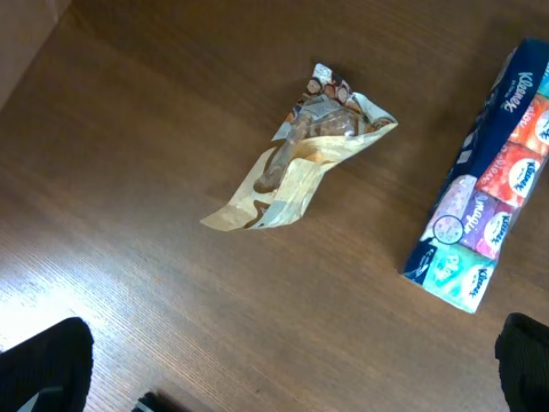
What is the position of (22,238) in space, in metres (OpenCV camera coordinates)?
(-0.307, 0.040, 0.484)

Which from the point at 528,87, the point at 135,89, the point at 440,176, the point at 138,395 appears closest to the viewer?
the point at 528,87

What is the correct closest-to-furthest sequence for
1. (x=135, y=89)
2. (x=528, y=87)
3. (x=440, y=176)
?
(x=528, y=87), (x=440, y=176), (x=135, y=89)

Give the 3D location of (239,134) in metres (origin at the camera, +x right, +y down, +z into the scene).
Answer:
(-0.040, -0.084, 0.444)

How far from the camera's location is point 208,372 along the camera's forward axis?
0.420 meters

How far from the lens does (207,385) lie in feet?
1.372

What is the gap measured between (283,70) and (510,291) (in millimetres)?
353

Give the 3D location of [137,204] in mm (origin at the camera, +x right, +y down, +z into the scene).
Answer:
(-161, -2, 459)

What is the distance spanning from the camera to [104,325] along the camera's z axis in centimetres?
45.0

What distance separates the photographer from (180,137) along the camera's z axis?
0.458 metres

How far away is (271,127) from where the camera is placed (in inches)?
17.18

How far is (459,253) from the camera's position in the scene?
32.5 centimetres

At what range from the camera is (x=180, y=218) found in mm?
446

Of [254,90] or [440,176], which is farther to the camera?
[254,90]

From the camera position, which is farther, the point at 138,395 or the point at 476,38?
the point at 138,395

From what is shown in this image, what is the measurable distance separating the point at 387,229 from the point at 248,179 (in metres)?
0.166

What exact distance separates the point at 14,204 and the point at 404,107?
488 mm

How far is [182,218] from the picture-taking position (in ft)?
1.463

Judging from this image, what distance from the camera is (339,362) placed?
393 millimetres

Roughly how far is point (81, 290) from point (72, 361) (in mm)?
418

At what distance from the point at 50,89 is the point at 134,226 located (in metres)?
0.213

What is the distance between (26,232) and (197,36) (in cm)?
32.0

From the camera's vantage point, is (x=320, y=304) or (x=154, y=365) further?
(x=154, y=365)
